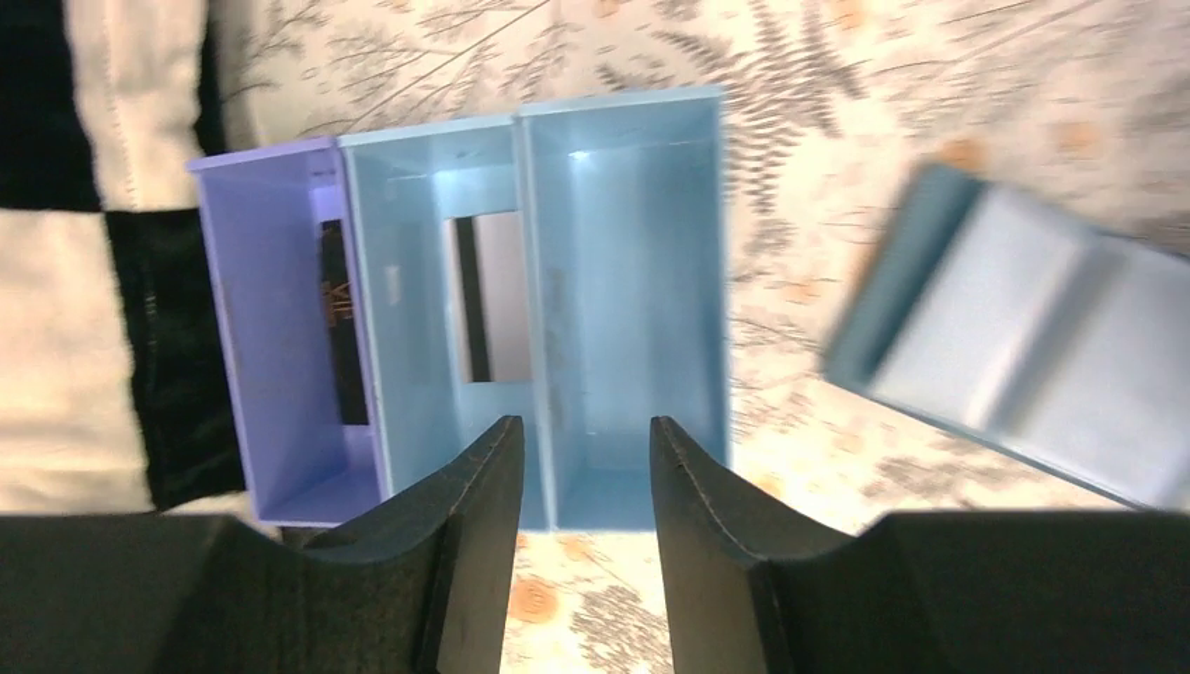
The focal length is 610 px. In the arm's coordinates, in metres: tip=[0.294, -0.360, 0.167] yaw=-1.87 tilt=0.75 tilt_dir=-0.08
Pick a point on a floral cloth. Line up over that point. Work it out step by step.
Floral cloth: pixel (1026, 87)
Where the gripper would land: (653, 337)
Offset right in the image ~ 0.156 m
Offset up in the image ~ 0.111 m
Image right, in the arm's axes = (cos(yaw), sin(yaw)) = (cos(-1.87), sin(-1.87)) = (-0.295, -0.956)
Image up, in the arm's axes = (-sin(yaw), cos(yaw)) = (0.956, -0.295)
Move = offset right * image right + offset up * image up = 0.156 * (-0.295, -0.956) + 0.111 * (0.956, -0.295) = (0.060, -0.182) m
Target = tip + move = (0.294, -0.360) + (0.060, -0.182) = (0.354, -0.542) m
Distance to move = sqrt(0.060**2 + (-0.182)**2) = 0.192 m
Lined up to begin with (within 0.02 m)? 0.192 >= 0.02, so no
